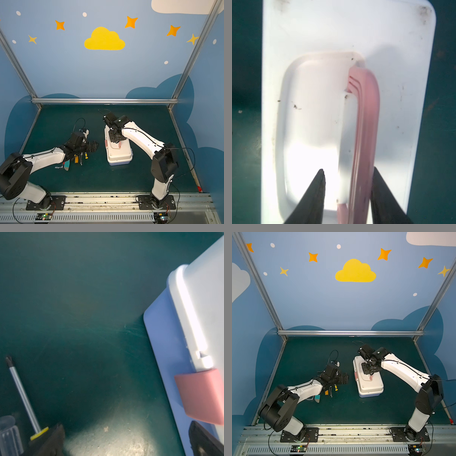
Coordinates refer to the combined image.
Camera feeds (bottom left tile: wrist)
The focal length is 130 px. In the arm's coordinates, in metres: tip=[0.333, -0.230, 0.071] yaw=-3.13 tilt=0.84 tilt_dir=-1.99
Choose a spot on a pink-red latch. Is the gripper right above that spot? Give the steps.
Pink-red latch: at (203, 396)
Where the gripper would land: (103, 411)
Gap right in the picture ≈ 0.069 m
Gap up in the picture ≈ 0.017 m
Picture right, in the arm's axes = (cos(yaw), sin(yaw)) = (cos(-3.13), sin(-3.13)) = (-1.000, -0.012)
Picture up, in the arm's axes = (-sin(yaw), cos(yaw)) = (0.012, -1.000)
Move = gap right × picture right + gap up × picture up = 0.069 × (-1.000, -0.012) + 0.017 × (0.012, -1.000) = (-0.069, -0.018) m
Goal = tip + move = (0.333, -0.230) + (-0.069, -0.018) = (0.264, -0.248) m
Length of the move = √((-0.069)² + (-0.018)²) = 0.071 m
Lined up (within 0.02 m)? 0.071 ≥ 0.02, so no
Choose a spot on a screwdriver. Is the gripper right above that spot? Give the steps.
Screwdriver: at (23, 396)
Where the gripper would land: (103, 411)
Gap right in the picture ≈ -0.077 m
Gap up in the picture ≈ 0.017 m
Picture right, in the arm's axes = (cos(yaw), sin(yaw)) = (cos(-3.13), sin(-3.13)) = (-1.000, -0.012)
Picture up, in the arm's axes = (-sin(yaw), cos(yaw)) = (0.012, -1.000)
Move = gap right × picture right + gap up × picture up = -0.077 × (-1.000, -0.012) + 0.017 × (0.012, -1.000) = (0.077, -0.016) m
Goal = tip + move = (0.333, -0.230) + (0.077, -0.016) = (0.410, -0.246) m
Length of the move = √(0.077² + (-0.016)²) = 0.079 m
Lined up (within 0.02 m)? 0.079 ≥ 0.02, so no
